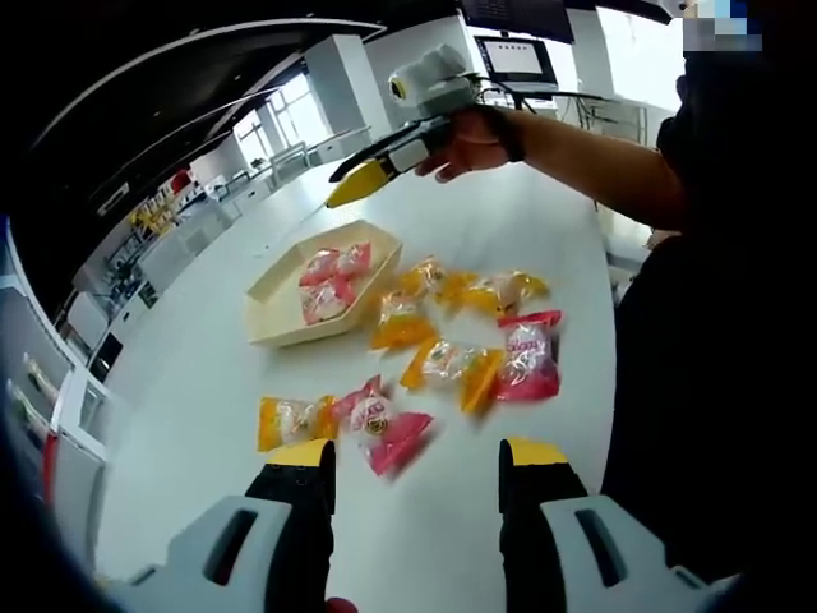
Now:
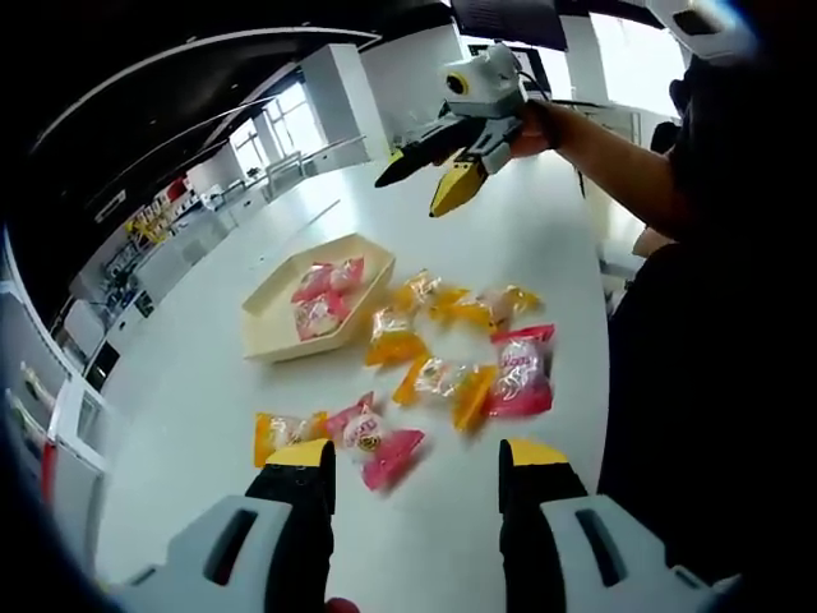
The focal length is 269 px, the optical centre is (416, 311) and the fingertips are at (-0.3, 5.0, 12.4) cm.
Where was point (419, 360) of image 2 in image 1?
[426, 344]
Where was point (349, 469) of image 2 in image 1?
[354, 454]
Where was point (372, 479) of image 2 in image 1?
[378, 464]
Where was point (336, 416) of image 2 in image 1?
[342, 400]
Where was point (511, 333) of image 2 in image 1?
[519, 318]
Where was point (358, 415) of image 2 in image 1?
[365, 398]
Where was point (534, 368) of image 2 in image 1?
[542, 352]
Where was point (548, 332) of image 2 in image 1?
[555, 317]
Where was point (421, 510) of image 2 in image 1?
[428, 496]
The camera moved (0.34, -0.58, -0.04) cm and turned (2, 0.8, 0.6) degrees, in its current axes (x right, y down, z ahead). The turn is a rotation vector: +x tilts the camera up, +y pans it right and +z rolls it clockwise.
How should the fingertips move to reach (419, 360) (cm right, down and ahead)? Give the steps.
Same point in image 1: (426, 344)
Lens distortion: small
Without the rotation = (426, 344) rotated by (-2, -0.8, -0.6) degrees = (423, 353)
Shift in y = 353 − 360 = -7 px, too small to triangulate
Depth by eye ≈ 20.7 cm
Right of the camera = (x − centre x) × depth / focal length = (419 − 416) × 20.7 / 269 = 0.2 cm
Down from the camera = (y − centre y) × depth / focal length = (360 − 311) × 20.7 / 269 = 3.8 cm
Offset = (right, down, depth) − fingertips = (0.2, 3.8, 20.7) − (-0.3, 5.0, 12.4) = (0.5, -1.2, 8.3) cm
Between the fingers? no
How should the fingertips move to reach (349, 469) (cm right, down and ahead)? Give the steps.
Same point in image 1: (354, 454)
Lens distortion: too large to triangulate
Depth by eye ≈ 16.0 cm
Right of the camera ≈ -4.7 cm
Down from the camera ≈ 11.0 cm
Offset = (right, down, depth) − fingertips = (-4.7, 11.0, 16.0) − (-0.3, 5.0, 12.4) = (-4.4, 6.0, 3.6) cm
Between the fingers? no
